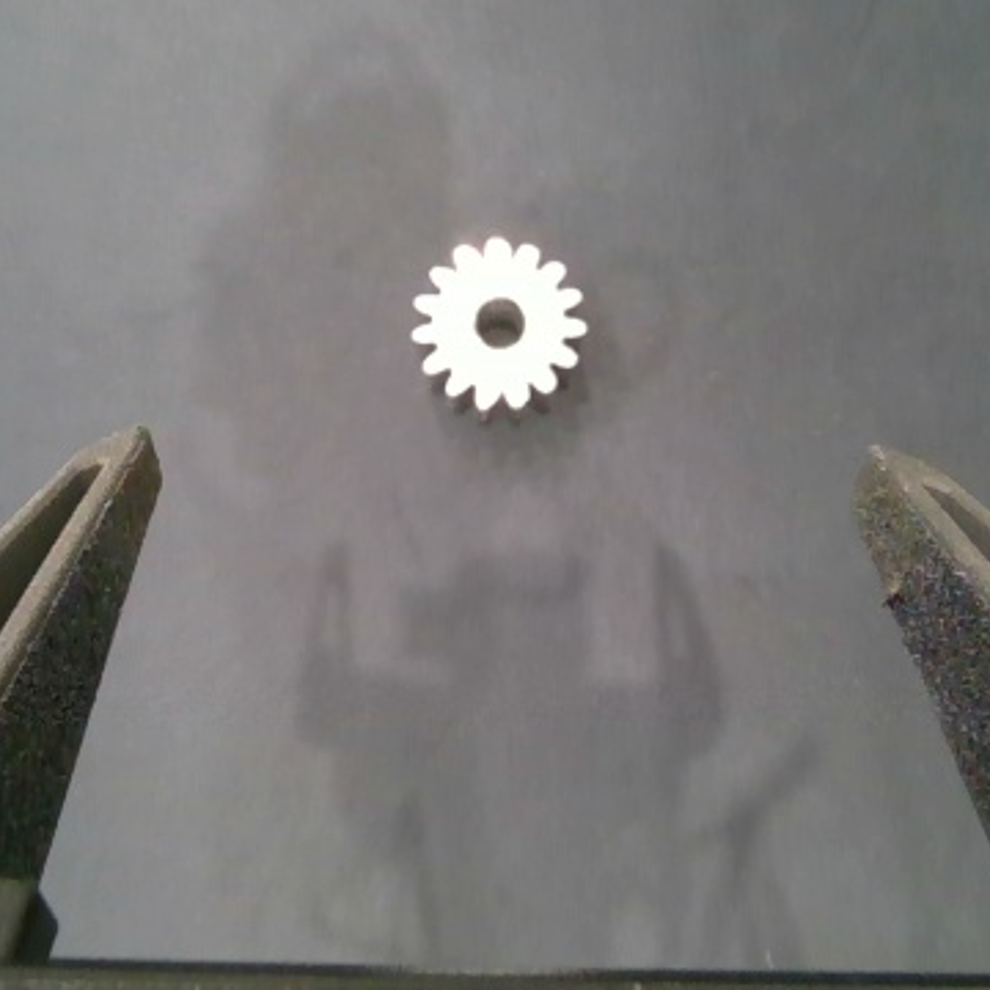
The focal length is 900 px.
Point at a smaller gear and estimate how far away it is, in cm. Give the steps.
Pixel: (496, 331)
Edge pixels: (449, 267), (555, 386)
Size in the image = √((555 − 449)² + (386 − 267)²) = 159 px
Real size ≈ 4.7 cm
Depth = focal length × real size ÷ size in the image = 900 × 4.7 ÷ 159 = 26.6 cm
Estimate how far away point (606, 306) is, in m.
0.29
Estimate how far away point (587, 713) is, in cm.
28.9
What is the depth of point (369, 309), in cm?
29.7
